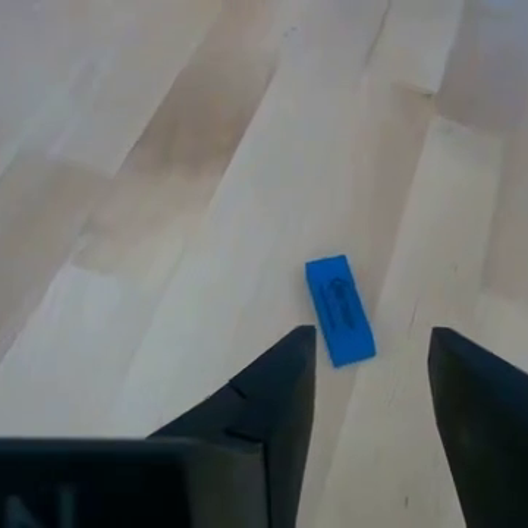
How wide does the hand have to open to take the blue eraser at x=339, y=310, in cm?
approx. 2.2 centimetres
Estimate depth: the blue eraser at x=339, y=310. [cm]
approx. 21.7 centimetres
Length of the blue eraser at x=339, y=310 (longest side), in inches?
approx. 2.0 inches
